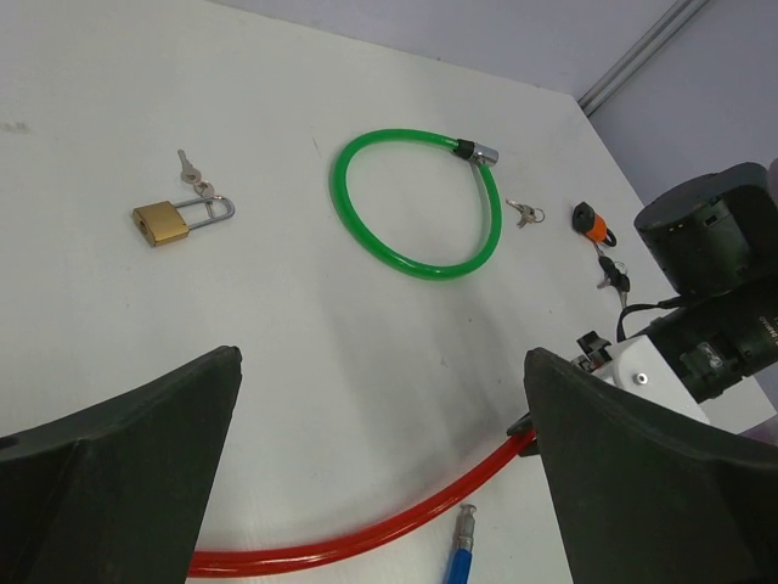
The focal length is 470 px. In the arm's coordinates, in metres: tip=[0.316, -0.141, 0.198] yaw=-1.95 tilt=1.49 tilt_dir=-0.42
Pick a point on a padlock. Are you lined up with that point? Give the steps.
Padlock: pixel (161, 222)
Spot straight below the gripper: (238, 485)
Gap right in the picture ≈ -0.088 m
Gap up in the picture ≈ 0.163 m
Picture right, in the arm's axes = (cos(yaw), sin(yaw)) = (cos(-1.95), sin(-1.95)) = (-0.370, -0.929)
Picture up, in the arm's axes = (-sin(yaw), cos(yaw)) = (0.929, -0.370)
Move = gap right × picture right + gap up × picture up = -0.088 × (-0.370, -0.929) + 0.163 × (0.929, -0.370) = (0.184, 0.021) m
Goal = tip + move = (0.316, -0.141) + (0.184, 0.021) = (0.500, -0.120) m
Distance to move = √(0.184² + 0.021²) = 0.185 m
Lined up (within 0.02 m)? 0.185 ≥ 0.02, so no
